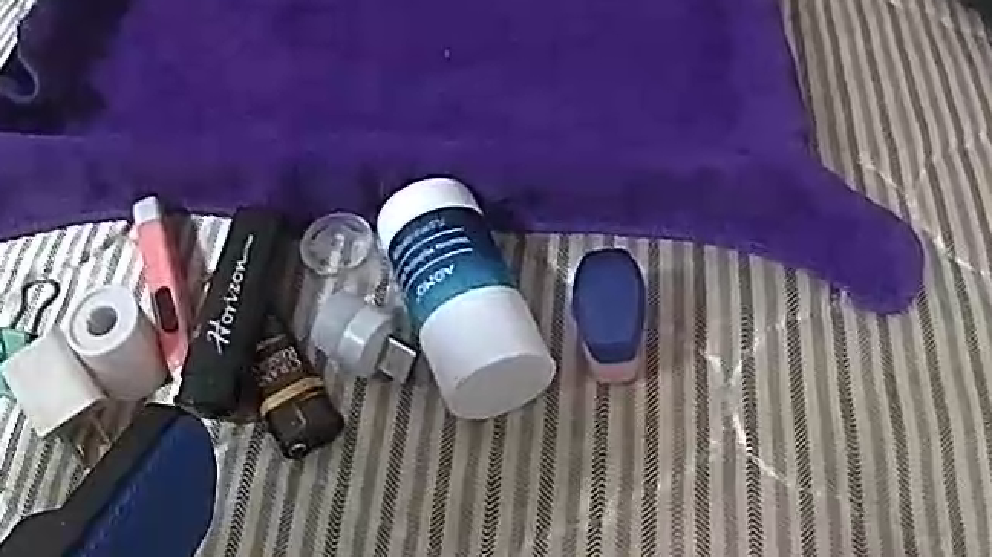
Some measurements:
Operator: If I stand where the camera is, which way do I move my hand to go from the white charger plug to the black tube at (228, 314), left or right?
a: left
b: right
Robot: b
Operator: Sweeping your eyes across from the left edge, would the white charger plug be seen after or before the midpoint?
a: before
b: after
Robot: a
Operator: Which side of the image is free of the pink tube at (159, 276), left or right?
a: left
b: right
Robot: b
Operator: After the black tube at (228, 314) and the blue capsule at (608, 314) trade places, the black tube at (228, 314) ends up on which side of where it started in the image, right or left?
a: left
b: right
Robot: b
